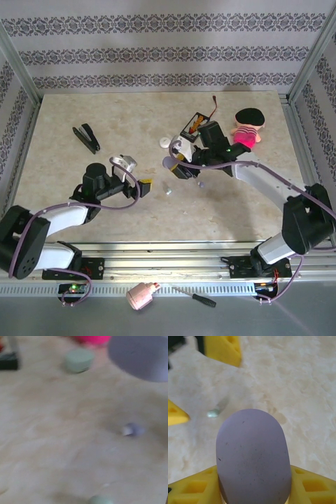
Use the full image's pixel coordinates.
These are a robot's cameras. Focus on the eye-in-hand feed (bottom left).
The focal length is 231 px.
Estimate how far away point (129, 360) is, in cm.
11.4
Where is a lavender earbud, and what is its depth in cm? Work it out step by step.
Pixel: (132, 428)
Edge pixels: (121, 429), (144, 429)
Apparent size = 144 - 121 = 23 px
Physical size ≈ 2.9 cm
Depth = focal length * physical size / apparent size = 231 * 2.9 / 23 = 29.1 cm
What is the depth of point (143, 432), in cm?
31.8
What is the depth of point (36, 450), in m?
0.264
